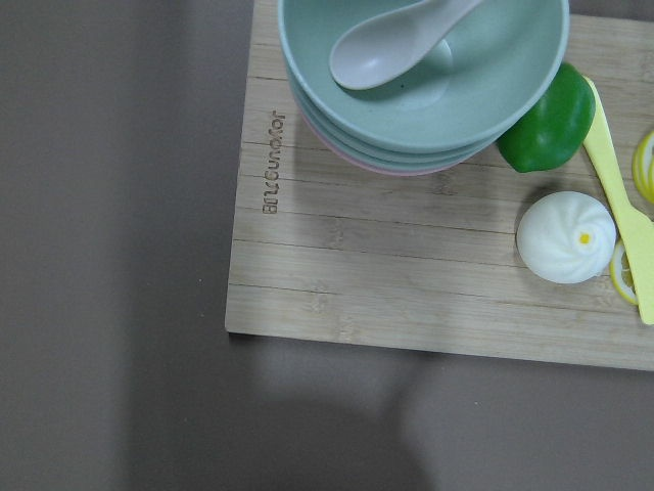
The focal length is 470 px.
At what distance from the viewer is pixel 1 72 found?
0.340 metres

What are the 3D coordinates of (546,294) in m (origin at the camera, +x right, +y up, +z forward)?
(0.150, -0.034, 0.324)

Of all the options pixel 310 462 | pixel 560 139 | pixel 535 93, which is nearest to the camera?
pixel 535 93

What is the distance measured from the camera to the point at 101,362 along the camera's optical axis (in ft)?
1.124

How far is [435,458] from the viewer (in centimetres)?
34.0

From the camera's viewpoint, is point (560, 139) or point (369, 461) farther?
point (369, 461)

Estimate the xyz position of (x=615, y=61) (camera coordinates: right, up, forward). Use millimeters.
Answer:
(198, 125, 324)

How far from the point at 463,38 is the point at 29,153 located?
1.005ft

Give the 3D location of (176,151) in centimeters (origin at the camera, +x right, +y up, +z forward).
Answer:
(-10.9, 6.6, 33.8)

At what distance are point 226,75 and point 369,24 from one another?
0.124 meters

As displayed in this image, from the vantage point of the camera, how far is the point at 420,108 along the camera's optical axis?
0.268 metres

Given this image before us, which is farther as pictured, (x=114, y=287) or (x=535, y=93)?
(x=114, y=287)

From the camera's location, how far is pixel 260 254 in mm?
325

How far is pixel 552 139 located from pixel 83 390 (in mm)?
359

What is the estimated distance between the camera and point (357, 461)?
0.341 meters

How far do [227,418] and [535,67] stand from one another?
29.7 centimetres

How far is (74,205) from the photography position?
341mm

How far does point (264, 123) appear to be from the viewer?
0.323 meters

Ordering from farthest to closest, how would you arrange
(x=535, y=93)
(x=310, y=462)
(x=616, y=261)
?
(x=310, y=462), (x=616, y=261), (x=535, y=93)

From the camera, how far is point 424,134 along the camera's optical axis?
0.251m

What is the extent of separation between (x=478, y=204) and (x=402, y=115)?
0.313 ft

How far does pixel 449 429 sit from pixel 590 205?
18.1 cm

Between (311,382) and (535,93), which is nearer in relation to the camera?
(535,93)
